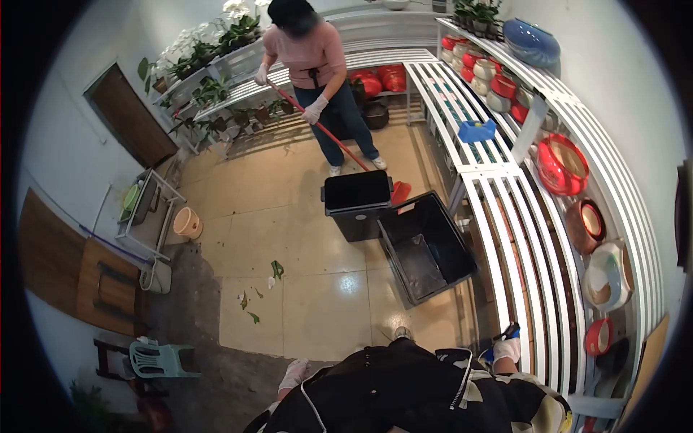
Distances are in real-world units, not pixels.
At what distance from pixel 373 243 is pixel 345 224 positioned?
31.7cm

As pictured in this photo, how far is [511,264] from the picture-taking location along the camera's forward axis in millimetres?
630

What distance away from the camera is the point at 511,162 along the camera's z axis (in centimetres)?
83.5

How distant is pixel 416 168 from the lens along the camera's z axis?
168.0 centimetres

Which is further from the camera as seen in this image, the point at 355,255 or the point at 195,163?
the point at 195,163

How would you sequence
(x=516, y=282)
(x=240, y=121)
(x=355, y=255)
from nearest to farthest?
1. (x=516, y=282)
2. (x=355, y=255)
3. (x=240, y=121)

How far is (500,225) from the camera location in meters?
0.714

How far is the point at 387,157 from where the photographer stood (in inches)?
69.79

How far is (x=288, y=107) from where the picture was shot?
1.858 metres

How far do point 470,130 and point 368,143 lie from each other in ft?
3.030

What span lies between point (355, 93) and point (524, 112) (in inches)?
52.25

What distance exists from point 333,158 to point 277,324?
50.69 inches

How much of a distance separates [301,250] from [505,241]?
4.220 feet

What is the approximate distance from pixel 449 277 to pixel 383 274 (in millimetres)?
423

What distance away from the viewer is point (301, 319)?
4.246 ft

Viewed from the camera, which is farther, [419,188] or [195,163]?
[195,163]

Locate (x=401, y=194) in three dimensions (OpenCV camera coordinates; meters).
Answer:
(0.326, -0.150, 1.520)

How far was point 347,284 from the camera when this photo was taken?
54.28 inches

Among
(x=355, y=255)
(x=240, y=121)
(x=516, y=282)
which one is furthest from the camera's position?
(x=240, y=121)

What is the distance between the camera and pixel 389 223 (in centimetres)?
131.1

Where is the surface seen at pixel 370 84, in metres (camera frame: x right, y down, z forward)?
(0.147, -1.188, 1.736)

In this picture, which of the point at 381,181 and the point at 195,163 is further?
the point at 195,163

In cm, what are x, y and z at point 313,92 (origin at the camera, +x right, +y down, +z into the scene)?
(-25.7, -78.8, 122.6)
